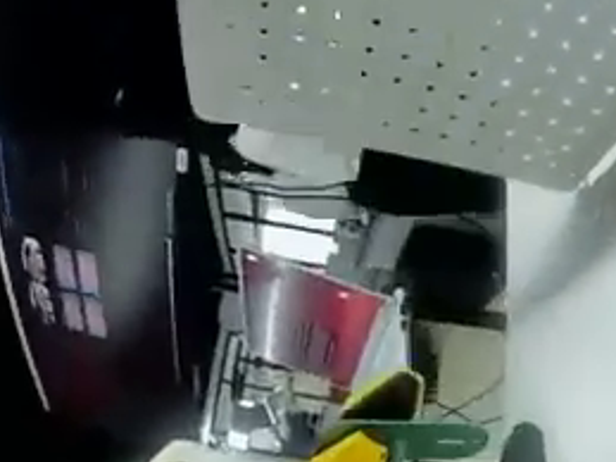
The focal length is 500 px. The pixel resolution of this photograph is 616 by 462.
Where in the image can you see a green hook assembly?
(436, 444)

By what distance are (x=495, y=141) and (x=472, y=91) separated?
6.4cm

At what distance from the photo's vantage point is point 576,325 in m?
0.400

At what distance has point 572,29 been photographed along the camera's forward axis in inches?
11.11

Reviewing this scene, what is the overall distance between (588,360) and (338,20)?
33.6 centimetres

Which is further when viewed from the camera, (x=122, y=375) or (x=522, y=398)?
(x=122, y=375)

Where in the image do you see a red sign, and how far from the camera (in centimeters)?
(300, 320), 81.3 centimeters

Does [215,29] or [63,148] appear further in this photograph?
[63,148]

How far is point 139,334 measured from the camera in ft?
2.493

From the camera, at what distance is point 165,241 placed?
66.8 cm

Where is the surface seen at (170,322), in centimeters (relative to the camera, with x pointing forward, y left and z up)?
(74.0, 21.3, -13.5)

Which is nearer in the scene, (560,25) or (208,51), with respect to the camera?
(560,25)

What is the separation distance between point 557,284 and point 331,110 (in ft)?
0.915

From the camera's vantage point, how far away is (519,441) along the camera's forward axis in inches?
16.72

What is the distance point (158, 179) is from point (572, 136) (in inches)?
18.89

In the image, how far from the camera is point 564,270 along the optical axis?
44.5 centimetres

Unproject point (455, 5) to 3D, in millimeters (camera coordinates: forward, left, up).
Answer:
(293, -90, 148)

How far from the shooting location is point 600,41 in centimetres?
28.2

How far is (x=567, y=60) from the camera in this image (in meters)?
0.306
